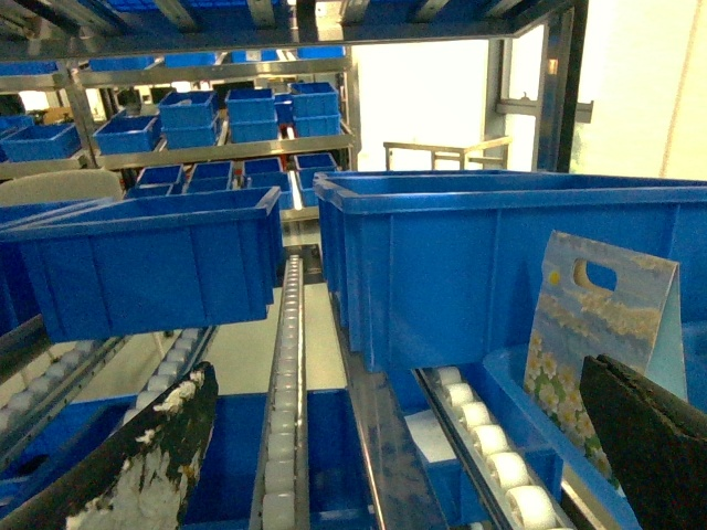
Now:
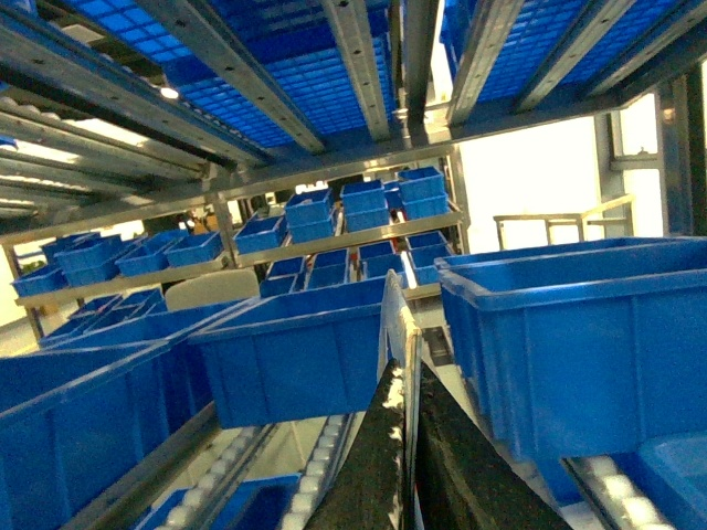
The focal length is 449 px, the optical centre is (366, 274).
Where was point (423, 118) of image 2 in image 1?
[314, 9]
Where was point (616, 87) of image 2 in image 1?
[511, 12]
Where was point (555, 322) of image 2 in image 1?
[420, 231]
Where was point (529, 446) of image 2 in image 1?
[383, 357]
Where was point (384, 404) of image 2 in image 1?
on the gripper
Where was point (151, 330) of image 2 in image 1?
out of view
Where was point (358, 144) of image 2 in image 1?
[237, 27]
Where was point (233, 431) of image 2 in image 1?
[66, 345]
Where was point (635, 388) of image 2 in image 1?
[488, 302]
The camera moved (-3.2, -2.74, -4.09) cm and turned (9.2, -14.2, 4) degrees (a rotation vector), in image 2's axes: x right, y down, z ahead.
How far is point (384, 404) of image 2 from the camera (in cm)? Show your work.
Match in image 1: it moves with the camera, so can't triangulate
Depth ≈ 7.9 cm
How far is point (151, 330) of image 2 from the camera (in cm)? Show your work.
Match in image 1: out of view, so can't triangulate
Depth ≈ 103.5 cm
